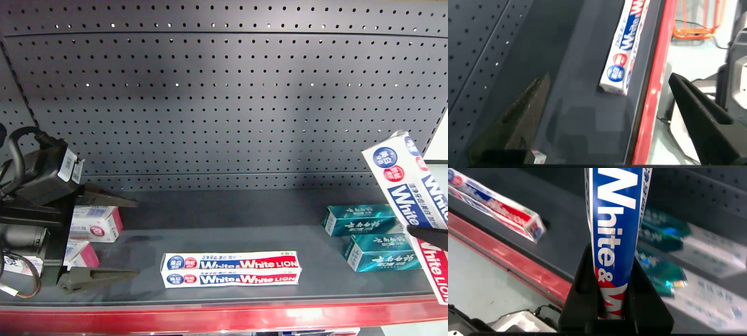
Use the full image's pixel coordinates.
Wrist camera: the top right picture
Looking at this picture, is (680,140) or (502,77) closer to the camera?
(502,77)

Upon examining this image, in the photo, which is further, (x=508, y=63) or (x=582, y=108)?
(x=508, y=63)

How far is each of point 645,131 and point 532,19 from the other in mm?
317

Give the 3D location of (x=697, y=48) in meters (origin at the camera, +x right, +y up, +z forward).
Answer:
(0.687, 0.260, 1.051)

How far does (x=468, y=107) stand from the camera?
268 millimetres

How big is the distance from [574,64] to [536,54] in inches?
3.36

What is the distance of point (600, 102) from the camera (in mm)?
243

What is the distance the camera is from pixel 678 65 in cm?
104.5

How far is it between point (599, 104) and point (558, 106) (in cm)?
7.1

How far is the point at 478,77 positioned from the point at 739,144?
13.83 inches

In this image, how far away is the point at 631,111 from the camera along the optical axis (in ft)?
0.74

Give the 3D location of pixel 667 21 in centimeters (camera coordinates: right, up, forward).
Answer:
(12.2, 11.2, 26.5)

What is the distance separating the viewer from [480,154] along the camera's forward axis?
0.06 meters

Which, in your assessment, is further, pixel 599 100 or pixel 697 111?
pixel 599 100

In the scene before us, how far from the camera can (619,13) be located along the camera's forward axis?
0.968 feet

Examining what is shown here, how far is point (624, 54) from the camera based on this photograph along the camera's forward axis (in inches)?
8.57

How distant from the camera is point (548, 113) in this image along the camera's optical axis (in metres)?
0.26
